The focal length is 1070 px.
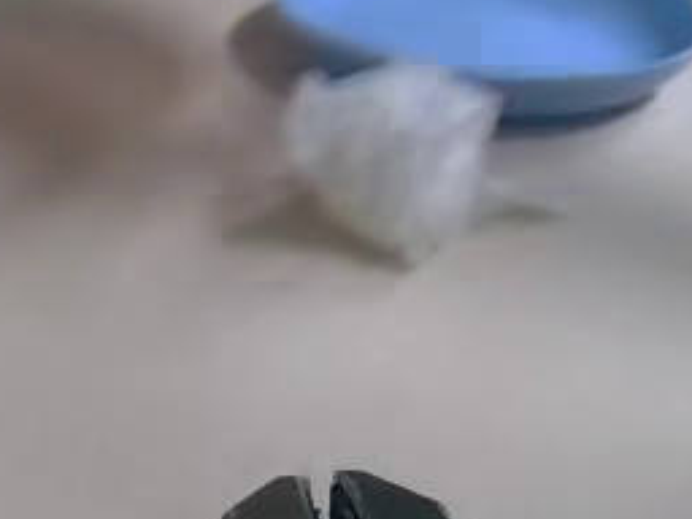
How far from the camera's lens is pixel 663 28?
515mm

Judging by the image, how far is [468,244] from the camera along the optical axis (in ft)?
1.160

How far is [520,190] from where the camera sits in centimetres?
38.8

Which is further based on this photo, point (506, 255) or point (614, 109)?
point (614, 109)

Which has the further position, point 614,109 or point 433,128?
point 614,109

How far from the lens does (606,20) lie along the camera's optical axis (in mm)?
540

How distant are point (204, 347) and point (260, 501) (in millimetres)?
209

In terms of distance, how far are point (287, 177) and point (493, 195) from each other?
2.79 inches

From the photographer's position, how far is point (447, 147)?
334mm

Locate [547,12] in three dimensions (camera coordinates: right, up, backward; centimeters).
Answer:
(9.5, 11.7, -55.0)

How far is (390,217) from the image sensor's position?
33.4cm

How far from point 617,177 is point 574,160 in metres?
0.017

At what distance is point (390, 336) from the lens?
305 millimetres

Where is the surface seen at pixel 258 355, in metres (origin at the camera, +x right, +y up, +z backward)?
(-0.024, -0.026, -0.291)

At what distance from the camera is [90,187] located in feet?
1.182

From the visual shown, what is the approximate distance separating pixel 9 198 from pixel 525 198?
17.5 centimetres
